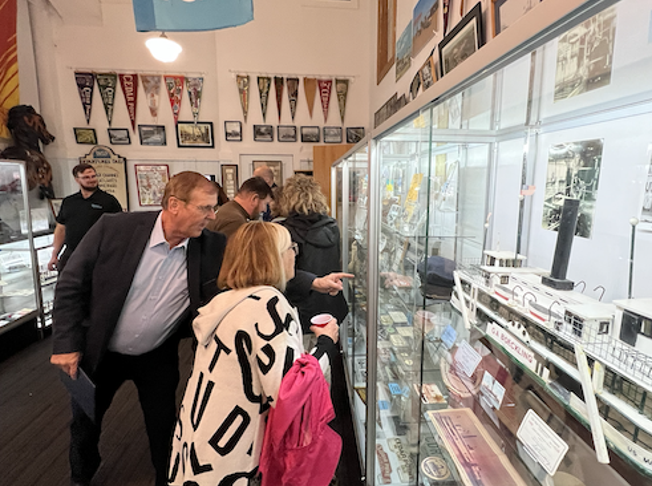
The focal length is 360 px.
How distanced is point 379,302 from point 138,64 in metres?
6.29

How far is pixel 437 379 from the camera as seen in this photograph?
1391 millimetres

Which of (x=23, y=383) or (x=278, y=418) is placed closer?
(x=278, y=418)

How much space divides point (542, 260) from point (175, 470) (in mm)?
1558

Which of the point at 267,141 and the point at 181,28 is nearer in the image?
the point at 181,28

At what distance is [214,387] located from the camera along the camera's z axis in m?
1.22

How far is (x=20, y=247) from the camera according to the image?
4.70 metres

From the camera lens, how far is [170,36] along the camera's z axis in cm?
576

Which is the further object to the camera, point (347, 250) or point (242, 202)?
point (347, 250)

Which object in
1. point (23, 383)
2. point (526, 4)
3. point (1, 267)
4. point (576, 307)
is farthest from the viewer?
point (1, 267)

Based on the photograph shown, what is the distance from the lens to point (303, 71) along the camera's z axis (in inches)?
239

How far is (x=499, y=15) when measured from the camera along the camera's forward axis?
1.66 m

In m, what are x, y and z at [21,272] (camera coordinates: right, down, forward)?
(-3.80, 0.36, 4.79)

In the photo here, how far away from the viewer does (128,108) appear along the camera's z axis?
6184 millimetres

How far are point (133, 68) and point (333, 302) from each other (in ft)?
19.2

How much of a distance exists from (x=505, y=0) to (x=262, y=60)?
5136 mm

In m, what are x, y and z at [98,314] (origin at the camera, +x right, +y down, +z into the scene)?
(-1.04, 0.32, 1.74)

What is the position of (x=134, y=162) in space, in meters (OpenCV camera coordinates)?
(-3.24, -1.39, 6.32)

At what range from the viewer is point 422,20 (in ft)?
9.73

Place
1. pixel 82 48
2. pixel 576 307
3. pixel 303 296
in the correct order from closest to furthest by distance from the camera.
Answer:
pixel 576 307 < pixel 303 296 < pixel 82 48

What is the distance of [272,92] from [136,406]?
502 cm

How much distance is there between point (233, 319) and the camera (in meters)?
1.20

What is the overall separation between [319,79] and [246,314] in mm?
5779
